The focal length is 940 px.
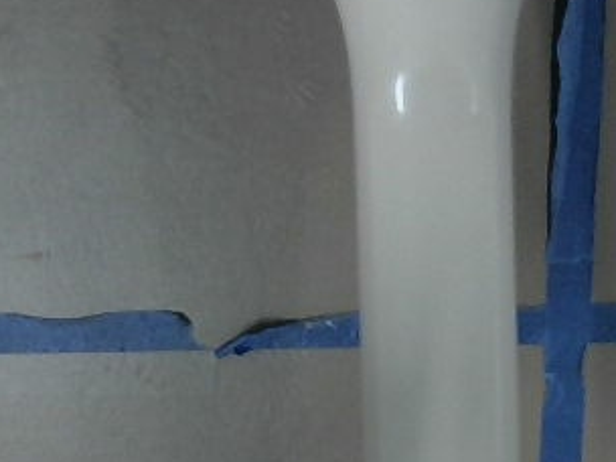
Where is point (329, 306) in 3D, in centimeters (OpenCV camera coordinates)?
(0.5, 1.7, 20.7)

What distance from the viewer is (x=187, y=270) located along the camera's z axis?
208 mm

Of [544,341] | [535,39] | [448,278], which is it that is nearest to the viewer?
[448,278]

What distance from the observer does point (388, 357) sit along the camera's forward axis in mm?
138

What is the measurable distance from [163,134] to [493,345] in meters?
0.092

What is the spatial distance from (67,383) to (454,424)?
114 mm

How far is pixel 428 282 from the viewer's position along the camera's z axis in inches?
5.29

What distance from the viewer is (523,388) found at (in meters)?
0.208

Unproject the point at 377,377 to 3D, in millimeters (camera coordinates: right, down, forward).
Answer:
(10, 22, 139)

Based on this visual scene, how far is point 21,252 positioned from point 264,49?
70mm

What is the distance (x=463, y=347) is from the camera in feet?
0.442

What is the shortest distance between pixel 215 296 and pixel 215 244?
1.2cm

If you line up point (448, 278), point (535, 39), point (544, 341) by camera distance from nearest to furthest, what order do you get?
point (448, 278) < point (535, 39) < point (544, 341)

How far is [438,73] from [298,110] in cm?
6.6

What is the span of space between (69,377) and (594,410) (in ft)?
0.394

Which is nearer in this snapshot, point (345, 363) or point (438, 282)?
point (438, 282)

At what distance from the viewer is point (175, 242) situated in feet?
0.675

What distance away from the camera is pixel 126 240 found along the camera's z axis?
207 millimetres

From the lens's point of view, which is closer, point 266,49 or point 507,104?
point 507,104

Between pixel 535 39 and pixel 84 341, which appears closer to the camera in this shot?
pixel 535 39

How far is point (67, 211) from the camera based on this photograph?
0.206 meters

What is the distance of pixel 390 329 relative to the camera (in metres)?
0.137

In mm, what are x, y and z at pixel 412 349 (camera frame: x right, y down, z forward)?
(15, 17, 136)
